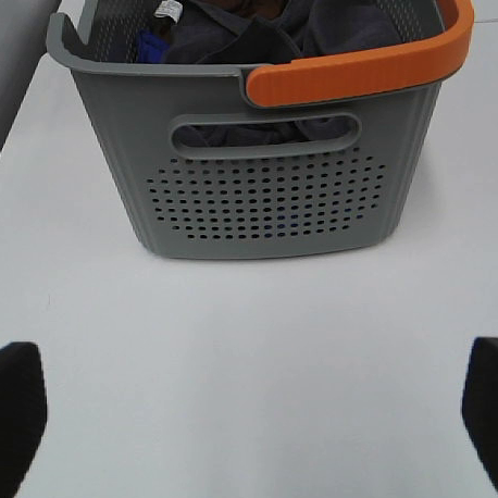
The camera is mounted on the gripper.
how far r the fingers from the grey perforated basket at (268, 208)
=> ~28.2 cm
